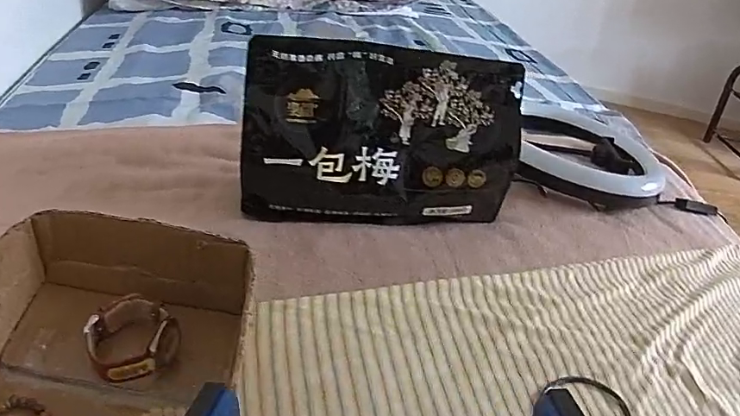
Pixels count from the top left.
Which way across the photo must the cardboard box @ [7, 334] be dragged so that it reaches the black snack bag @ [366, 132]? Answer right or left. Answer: right
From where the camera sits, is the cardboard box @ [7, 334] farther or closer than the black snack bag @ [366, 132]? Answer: closer
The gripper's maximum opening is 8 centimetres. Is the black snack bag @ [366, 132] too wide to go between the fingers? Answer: yes
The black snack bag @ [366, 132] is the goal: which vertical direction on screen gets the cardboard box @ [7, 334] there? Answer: up
